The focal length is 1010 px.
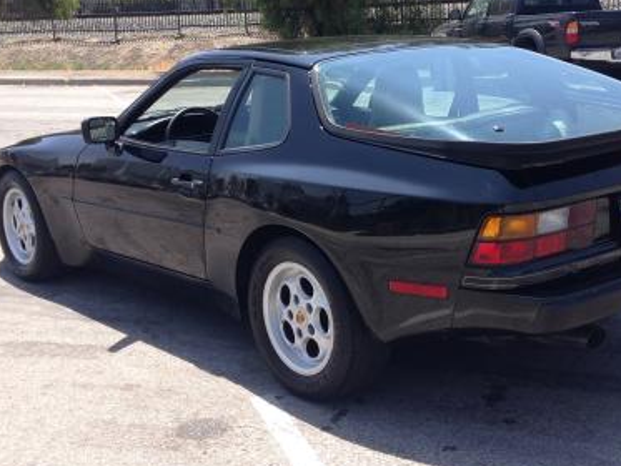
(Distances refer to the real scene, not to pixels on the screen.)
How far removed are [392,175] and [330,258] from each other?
1.45 feet

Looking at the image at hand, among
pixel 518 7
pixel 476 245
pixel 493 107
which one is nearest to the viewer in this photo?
pixel 476 245

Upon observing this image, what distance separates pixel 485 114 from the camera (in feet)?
14.6

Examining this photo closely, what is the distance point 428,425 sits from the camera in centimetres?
409

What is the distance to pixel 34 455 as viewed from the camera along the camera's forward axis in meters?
4.03

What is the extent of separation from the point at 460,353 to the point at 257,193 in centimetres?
129

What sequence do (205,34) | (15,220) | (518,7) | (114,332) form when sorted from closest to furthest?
(114,332) < (15,220) < (518,7) < (205,34)

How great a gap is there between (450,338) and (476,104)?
1262 millimetres

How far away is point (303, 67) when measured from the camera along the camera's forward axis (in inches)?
179

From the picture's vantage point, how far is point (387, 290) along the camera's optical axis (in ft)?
12.7

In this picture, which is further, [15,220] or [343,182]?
[15,220]

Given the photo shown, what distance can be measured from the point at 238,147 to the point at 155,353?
1.18 metres

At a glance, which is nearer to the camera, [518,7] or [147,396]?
[147,396]

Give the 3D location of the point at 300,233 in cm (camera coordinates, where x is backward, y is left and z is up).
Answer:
(-419, 4, 0)

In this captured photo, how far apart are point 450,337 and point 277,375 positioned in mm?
978

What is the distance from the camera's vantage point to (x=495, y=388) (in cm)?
441

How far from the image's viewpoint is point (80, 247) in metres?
5.82

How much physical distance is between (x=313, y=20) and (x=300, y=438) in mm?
23094

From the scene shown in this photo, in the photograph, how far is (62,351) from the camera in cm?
519

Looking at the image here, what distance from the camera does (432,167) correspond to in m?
3.75

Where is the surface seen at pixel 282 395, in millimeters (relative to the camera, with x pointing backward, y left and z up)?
(-4477, 123, -711)

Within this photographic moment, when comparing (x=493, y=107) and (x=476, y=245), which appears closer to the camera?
(x=476, y=245)

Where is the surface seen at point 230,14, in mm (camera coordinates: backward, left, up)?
(-33810, 2679, 7342)
